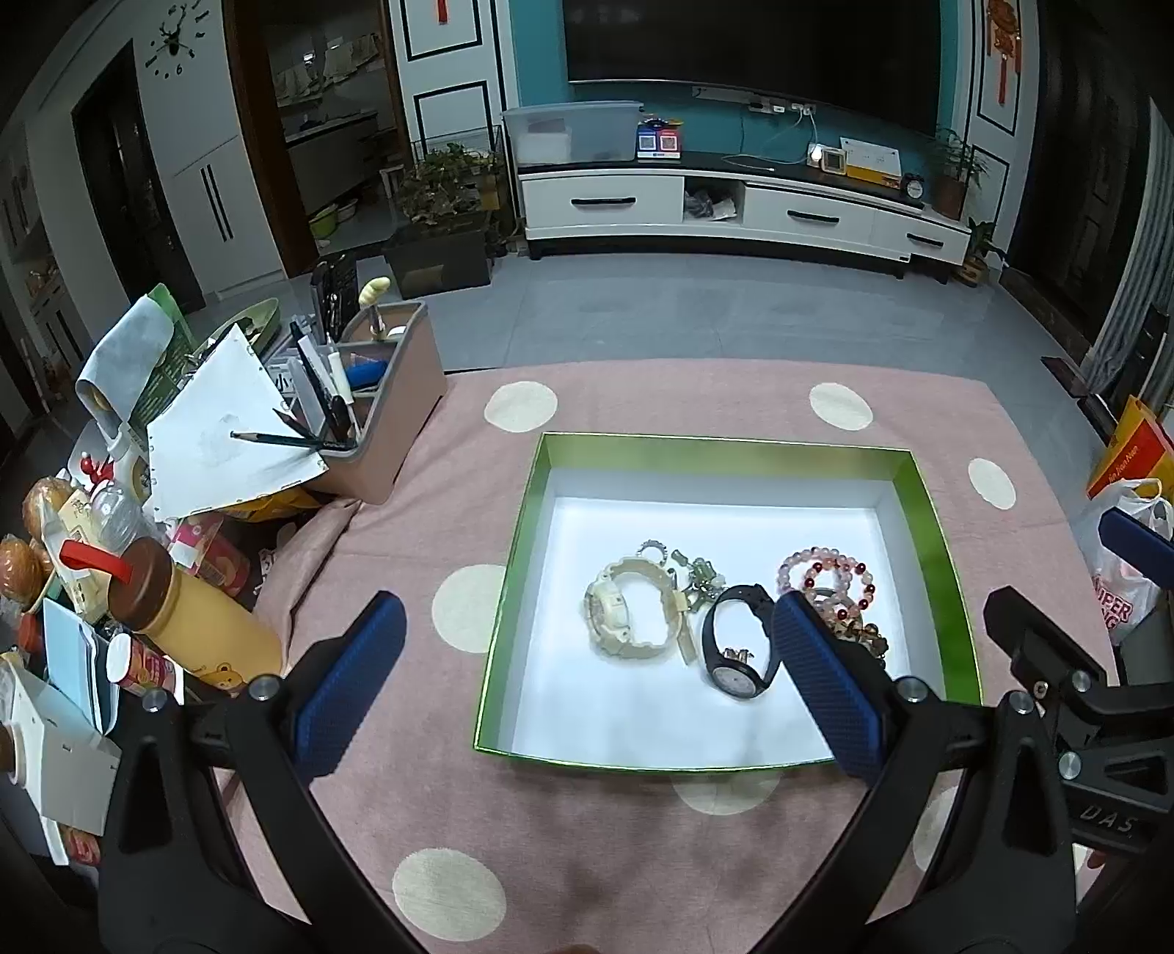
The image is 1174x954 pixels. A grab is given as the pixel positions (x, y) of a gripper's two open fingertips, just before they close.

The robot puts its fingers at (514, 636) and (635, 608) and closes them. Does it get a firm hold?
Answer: No

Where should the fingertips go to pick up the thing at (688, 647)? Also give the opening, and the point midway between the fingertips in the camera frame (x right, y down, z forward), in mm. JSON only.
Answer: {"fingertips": [[566, 619], [704, 604]], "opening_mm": 89, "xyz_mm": [32, 94, 277]}

